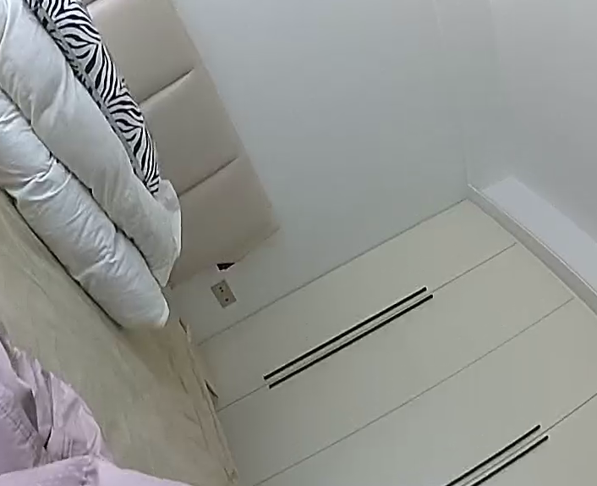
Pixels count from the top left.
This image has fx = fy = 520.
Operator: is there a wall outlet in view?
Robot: Yes, near the headboard.
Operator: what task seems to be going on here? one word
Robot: Bedmaking
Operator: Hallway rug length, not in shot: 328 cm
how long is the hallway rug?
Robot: The hallway rug is 328 cm long.
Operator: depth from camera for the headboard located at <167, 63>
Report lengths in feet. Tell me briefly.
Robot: The headboard located at <167, 63> has a depth from the camera of 6.2 feet.
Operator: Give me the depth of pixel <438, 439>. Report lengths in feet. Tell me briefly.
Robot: Pixel <438, 439> appears at a camera distance of 7.0 feet.
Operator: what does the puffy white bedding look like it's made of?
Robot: Soft padded fabric.
